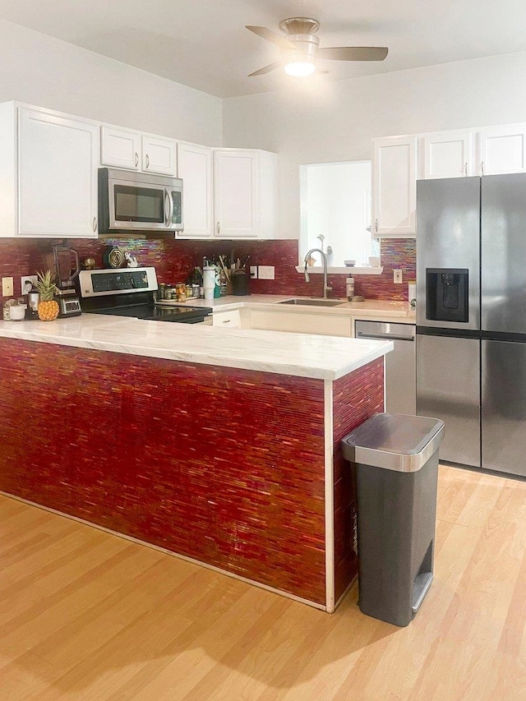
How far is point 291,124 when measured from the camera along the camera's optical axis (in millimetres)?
5070

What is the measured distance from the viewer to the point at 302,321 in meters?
4.55

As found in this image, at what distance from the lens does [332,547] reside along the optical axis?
87.7 inches

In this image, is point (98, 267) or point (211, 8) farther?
point (98, 267)

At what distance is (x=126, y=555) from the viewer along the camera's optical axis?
2682 mm

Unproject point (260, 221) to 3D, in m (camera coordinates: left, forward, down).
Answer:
(0.02, 5.03, -1.10)

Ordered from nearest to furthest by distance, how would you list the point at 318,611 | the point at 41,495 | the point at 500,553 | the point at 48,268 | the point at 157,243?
the point at 318,611
the point at 500,553
the point at 41,495
the point at 48,268
the point at 157,243

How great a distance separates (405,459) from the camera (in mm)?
2045

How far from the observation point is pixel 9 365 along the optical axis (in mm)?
3205

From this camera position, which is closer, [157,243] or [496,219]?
[496,219]

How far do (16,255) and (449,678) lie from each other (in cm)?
320

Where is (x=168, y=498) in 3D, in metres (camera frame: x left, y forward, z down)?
(0.42, 2.66, 0.67)

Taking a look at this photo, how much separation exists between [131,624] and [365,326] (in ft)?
8.67

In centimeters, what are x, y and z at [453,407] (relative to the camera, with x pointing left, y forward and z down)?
(-118, 368, 35)

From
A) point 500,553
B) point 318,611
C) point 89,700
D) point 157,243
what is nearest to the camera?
point 89,700

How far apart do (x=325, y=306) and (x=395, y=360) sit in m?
0.89

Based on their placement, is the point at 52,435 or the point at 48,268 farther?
the point at 48,268

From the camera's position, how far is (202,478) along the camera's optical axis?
2539mm

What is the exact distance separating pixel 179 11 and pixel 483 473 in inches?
128

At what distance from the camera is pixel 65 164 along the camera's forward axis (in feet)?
11.5

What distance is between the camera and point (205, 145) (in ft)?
17.2

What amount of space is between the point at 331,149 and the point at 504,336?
231 centimetres

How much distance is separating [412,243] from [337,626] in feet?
10.6
